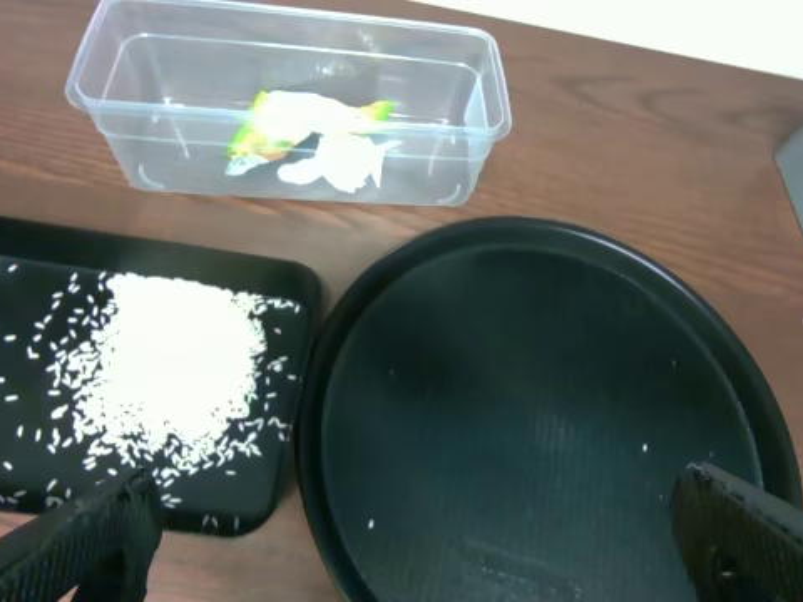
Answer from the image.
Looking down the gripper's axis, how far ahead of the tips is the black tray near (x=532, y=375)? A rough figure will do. 28 cm
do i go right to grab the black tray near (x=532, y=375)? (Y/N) Y
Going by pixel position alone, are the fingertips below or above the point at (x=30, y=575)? above
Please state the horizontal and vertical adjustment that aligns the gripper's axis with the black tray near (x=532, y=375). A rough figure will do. right: 9 cm, down: 16 cm
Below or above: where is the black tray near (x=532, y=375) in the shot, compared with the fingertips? above
